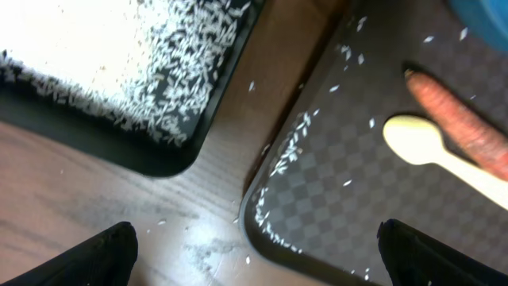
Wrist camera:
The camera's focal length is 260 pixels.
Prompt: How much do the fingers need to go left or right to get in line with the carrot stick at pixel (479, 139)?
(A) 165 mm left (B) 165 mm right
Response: (B) 165 mm right

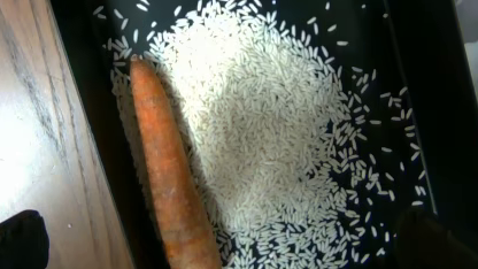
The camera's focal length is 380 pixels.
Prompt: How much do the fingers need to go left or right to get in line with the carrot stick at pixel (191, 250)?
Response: 13 mm left.

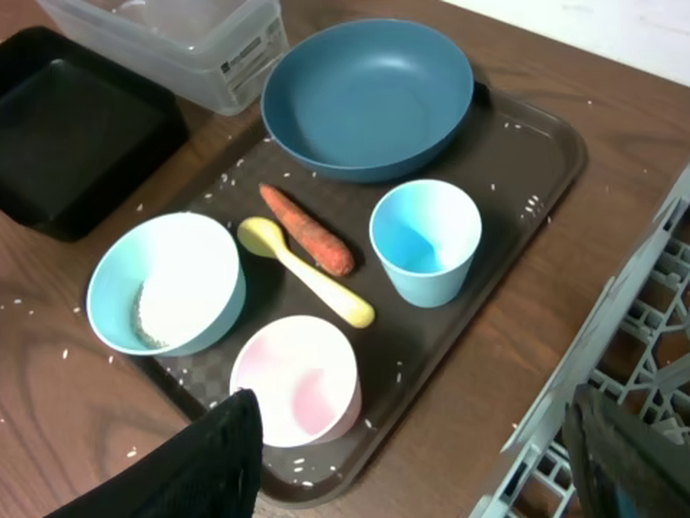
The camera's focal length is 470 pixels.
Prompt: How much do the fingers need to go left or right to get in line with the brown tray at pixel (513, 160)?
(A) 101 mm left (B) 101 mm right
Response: (B) 101 mm right

